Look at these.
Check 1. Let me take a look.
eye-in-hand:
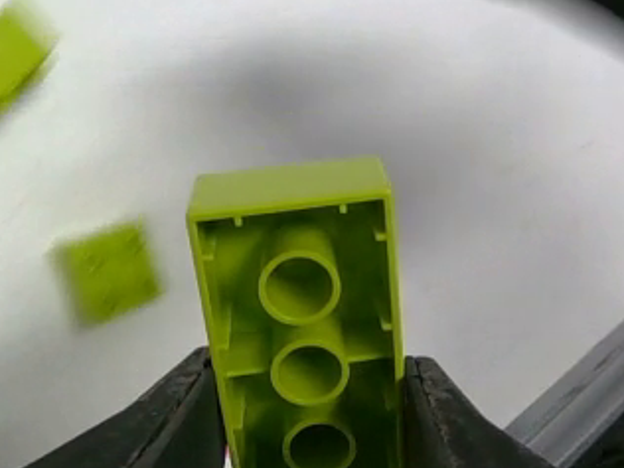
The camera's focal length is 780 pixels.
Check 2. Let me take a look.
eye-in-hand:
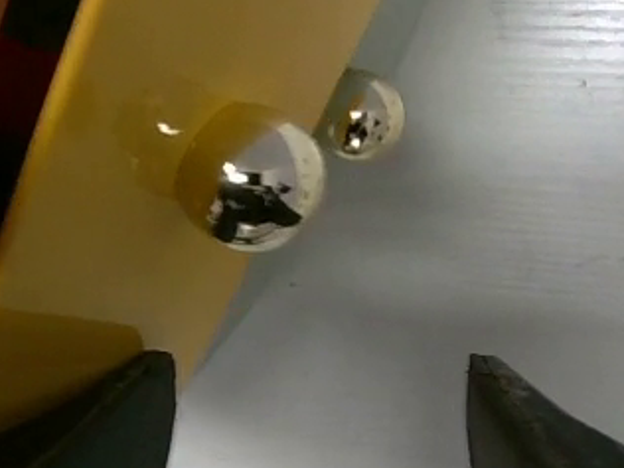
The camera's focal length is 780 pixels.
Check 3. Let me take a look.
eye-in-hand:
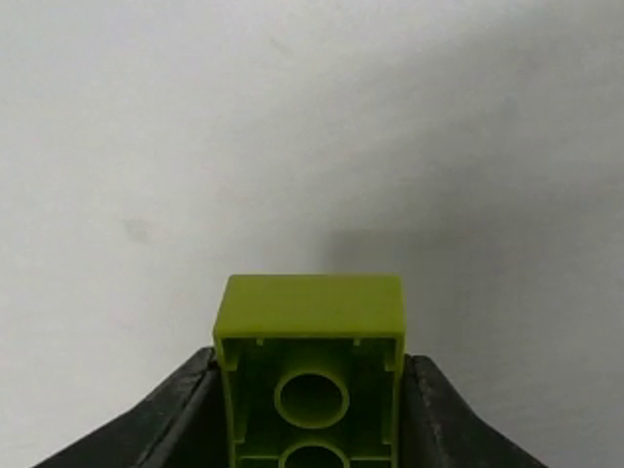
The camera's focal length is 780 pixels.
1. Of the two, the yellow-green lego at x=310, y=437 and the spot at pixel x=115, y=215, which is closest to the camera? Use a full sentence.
Between the yellow-green lego at x=310, y=437 and the spot at pixel x=115, y=215, the one that comes first in depth is the yellow-green lego at x=310, y=437.
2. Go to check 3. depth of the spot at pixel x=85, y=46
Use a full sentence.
Seen from the camera, the spot at pixel x=85, y=46 lies at a depth of 7.4 inches.
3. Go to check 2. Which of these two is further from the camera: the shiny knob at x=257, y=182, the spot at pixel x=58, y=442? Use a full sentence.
Between the shiny knob at x=257, y=182 and the spot at pixel x=58, y=442, the greater distance from the camera belongs to the shiny knob at x=257, y=182.
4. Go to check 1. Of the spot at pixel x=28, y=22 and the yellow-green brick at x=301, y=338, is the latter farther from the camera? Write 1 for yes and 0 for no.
0
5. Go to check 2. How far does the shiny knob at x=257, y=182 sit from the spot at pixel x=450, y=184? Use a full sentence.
The actual distance between the spot at pixel x=450, y=184 and the shiny knob at x=257, y=182 is close to 5.4 inches.
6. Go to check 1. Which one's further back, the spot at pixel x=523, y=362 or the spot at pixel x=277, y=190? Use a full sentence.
Between the spot at pixel x=523, y=362 and the spot at pixel x=277, y=190, the more distant from the lens is the spot at pixel x=523, y=362.
